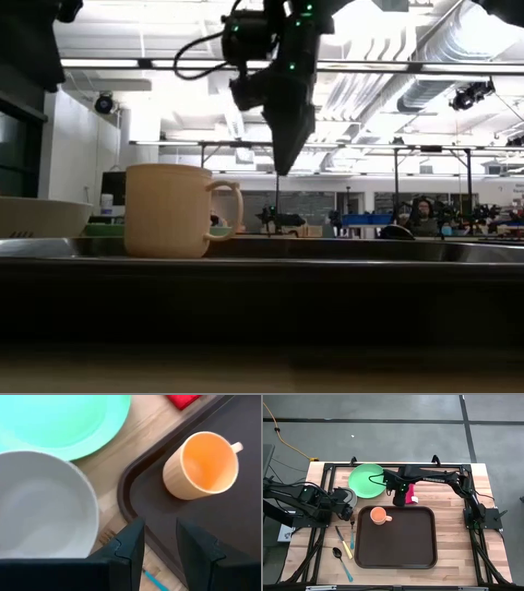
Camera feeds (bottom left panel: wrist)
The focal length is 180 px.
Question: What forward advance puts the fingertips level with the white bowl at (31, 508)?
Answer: Approximately 13.9 cm.

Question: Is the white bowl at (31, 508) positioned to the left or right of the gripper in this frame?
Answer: Left, no doubt.

